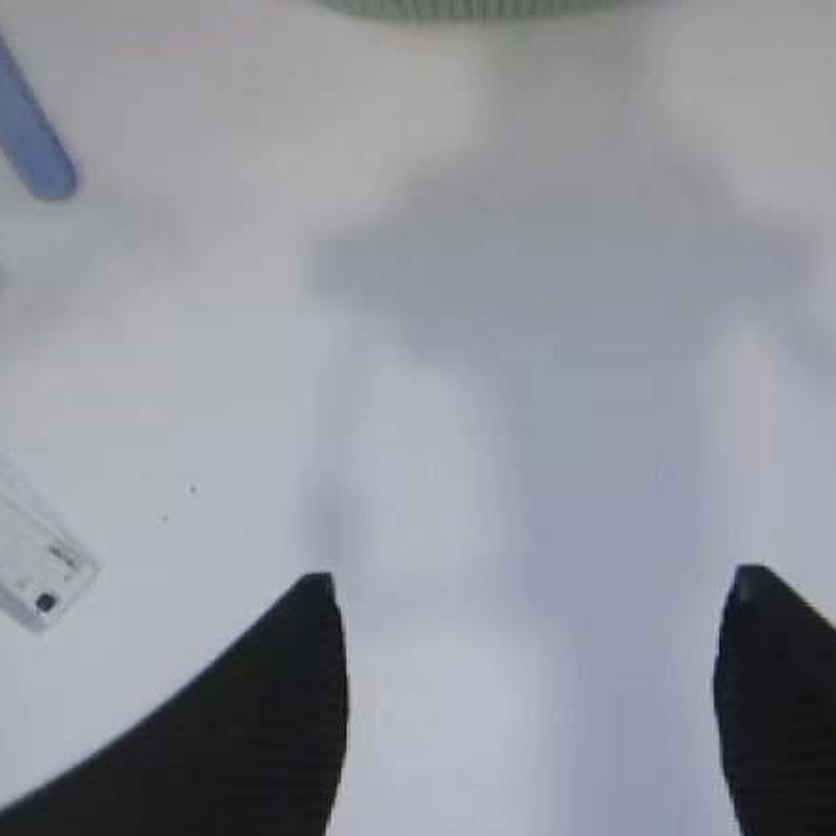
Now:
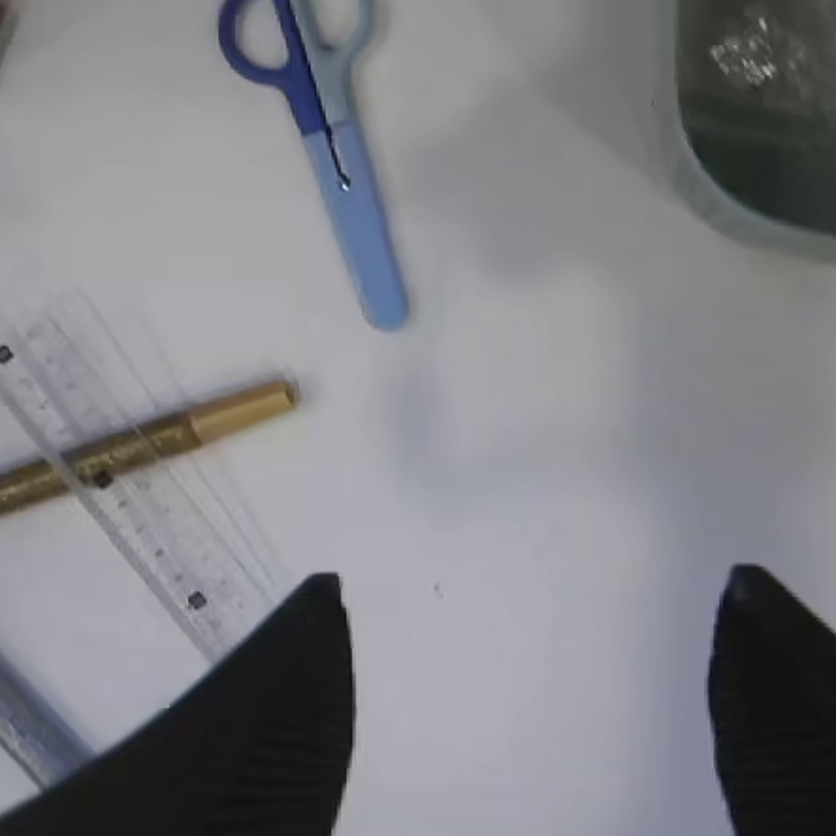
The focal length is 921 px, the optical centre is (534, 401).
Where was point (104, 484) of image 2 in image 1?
out of view
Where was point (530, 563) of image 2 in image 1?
[259, 398]
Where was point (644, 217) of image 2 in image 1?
[287, 35]
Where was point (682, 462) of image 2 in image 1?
[385, 262]
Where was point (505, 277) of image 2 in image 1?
[165, 124]
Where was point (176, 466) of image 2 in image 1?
out of view
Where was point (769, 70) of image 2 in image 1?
out of view
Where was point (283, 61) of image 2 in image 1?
out of view
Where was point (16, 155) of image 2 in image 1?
out of view
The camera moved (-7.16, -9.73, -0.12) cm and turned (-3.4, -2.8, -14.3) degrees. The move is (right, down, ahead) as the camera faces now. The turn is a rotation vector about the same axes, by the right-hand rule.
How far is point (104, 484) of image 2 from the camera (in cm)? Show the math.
In image 1: out of view, so can't triangulate
Depth ≈ 31.1 cm
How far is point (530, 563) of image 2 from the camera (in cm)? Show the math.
In image 1: (259, 398)
Lens distortion: small
Corrected for the turn = (259, 398) rotated by (3.4, 2.8, 14.3) degrees = (322, 282)
Parallax in y = 282 − 563 = -281 px
Pixels from centre = 282 − 401 = -119 px
Depth = (focal length × move down − pixels from centre × move ahead) ÷ parallax = (921 × (-9.73) − (-119) × (-0.12)) ÷ (-281) = (-8961.33 − 14.28) ÷ (-281) = -8975.61 ÷ (-281) = 31.9 cm
